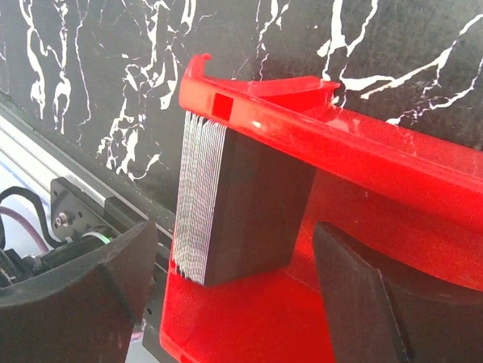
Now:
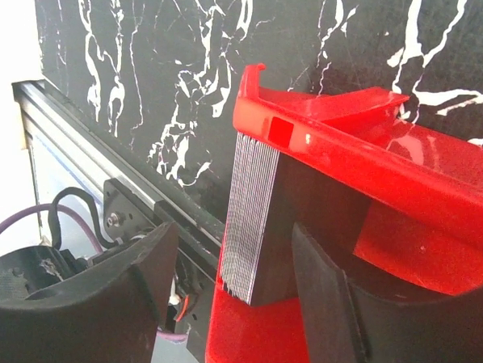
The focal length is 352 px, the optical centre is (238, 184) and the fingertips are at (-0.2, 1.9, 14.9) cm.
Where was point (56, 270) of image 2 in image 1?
[1, 268]
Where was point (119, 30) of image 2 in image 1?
[63, 24]
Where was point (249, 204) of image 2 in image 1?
[198, 186]
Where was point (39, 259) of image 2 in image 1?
out of view
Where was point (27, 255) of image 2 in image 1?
out of view
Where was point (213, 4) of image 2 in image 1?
out of view
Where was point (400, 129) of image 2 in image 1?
[331, 113]
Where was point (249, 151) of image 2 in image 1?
[197, 134]
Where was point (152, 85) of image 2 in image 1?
[99, 79]
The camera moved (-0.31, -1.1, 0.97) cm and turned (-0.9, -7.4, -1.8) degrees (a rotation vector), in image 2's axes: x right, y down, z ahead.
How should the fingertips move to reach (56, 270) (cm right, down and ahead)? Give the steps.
Match in image 1: (1, 268)
Lens distortion: small
Corrected for the turn = (1, 268) rotated by (0.9, 7.4, 1.8) degrees = (61, 250)
Shift in y = 250 − 270 = -20 px
Pixels from centre = 250 − 184 = 66 px
Depth = (focal length × move down − pixels from centre × move ahead) ÷ shift = (352 × (-1.1) − 66 × 0.97) ÷ (-20) = (-387.2 − 64.02) ÷ (-20) = -451.22 ÷ (-20) = 22.6 cm
Right of the camera ≈ -11.9 cm
Down from the camera ≈ 5.6 cm
Offset = (right, down, depth) − fingertips = (-11.9, 5.6, 22.6) − (-0.2, 1.9, 14.9) = (-11.7, 3.7, 7.7) cm
Between the fingers? no
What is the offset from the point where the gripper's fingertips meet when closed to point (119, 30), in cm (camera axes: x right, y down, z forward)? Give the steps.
Match in image 1: (63, 24)
Lens distortion: small
Corrected for the turn = (63, 24) rotated by (0.9, 7.4, 1.8) degrees = (120, 21)
Shift in y = 21 − 30 = -9 px, too small to triangulate
Depth ≈ 26.5 cm
Right of the camera ≈ -9.1 cm
Down from the camera ≈ -11.7 cm
Offset = (right, down, depth) − fingertips = (-9.1, -11.7, 26.5) − (-0.2, 1.9, 14.9) = (-8.9, -13.6, 11.6) cm
Between the fingers? no
